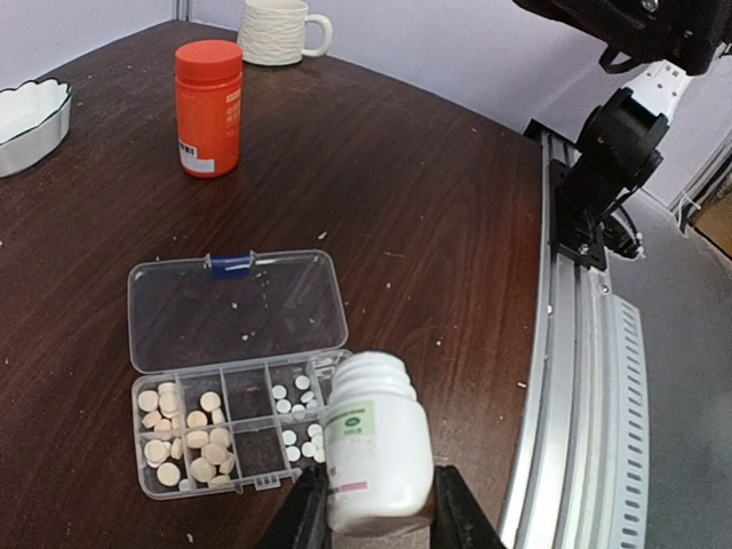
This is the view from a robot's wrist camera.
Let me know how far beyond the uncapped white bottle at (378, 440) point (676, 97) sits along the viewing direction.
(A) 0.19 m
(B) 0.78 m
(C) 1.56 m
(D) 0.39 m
A
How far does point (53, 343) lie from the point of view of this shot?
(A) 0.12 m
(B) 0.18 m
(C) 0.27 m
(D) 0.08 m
B
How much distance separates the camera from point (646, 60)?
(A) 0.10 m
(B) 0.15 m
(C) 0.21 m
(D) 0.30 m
A
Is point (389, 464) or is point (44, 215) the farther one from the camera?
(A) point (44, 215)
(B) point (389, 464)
A
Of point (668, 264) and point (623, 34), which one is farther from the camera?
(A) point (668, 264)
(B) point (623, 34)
A
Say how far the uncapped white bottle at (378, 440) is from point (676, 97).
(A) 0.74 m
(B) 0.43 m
B
